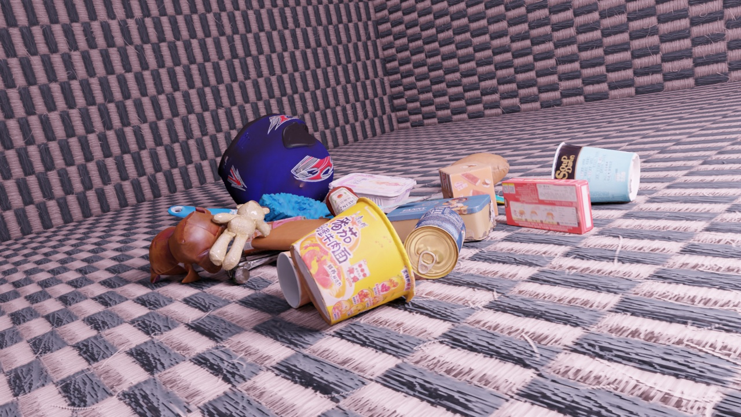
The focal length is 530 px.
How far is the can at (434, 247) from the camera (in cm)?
75.9
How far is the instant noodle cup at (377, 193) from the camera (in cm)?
121.2
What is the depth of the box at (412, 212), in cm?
89.6
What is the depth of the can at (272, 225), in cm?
107.0
